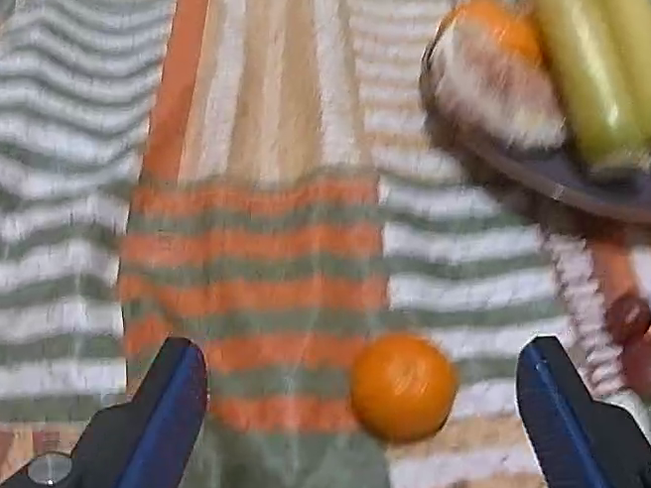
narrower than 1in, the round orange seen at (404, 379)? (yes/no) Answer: No
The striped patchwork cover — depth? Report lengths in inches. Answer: That's 11.2in.
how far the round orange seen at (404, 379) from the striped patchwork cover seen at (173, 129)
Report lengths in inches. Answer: ~6.5in
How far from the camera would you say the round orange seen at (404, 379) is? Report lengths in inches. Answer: I'd say 7.7in.
